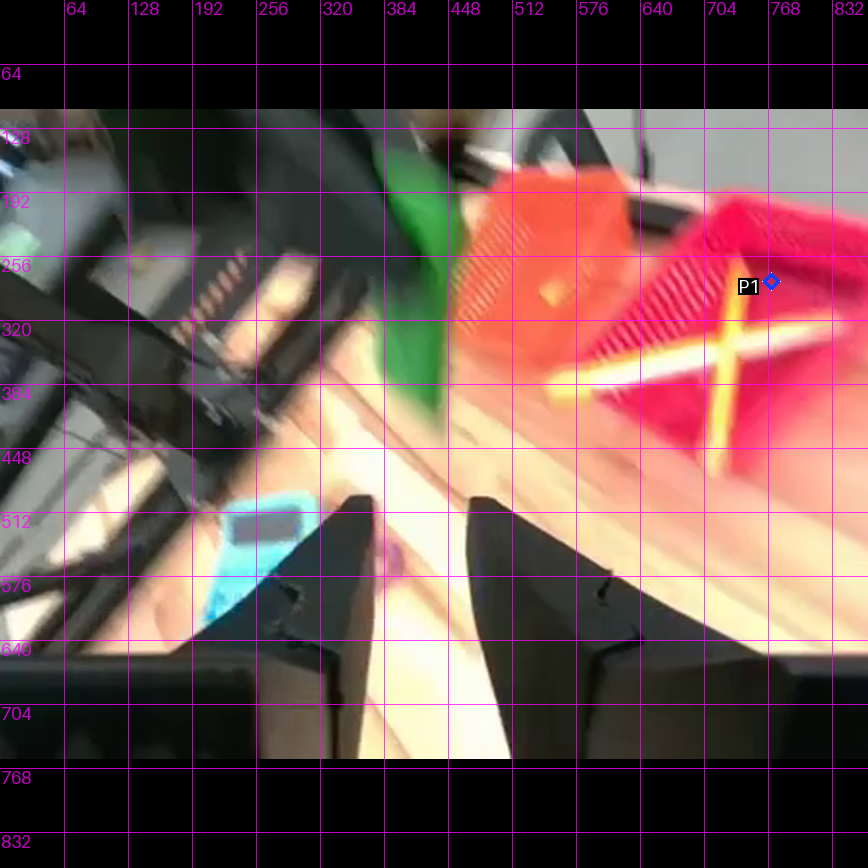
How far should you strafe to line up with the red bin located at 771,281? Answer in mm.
The left/right gap between the gripper fingers and the red bin located at 771,281 measures 242 mm right.
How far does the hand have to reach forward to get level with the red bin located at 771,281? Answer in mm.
Along the gripper's pointing direction, the red bin located at 771,281 lies ahead of the fingertips by 299 mm.
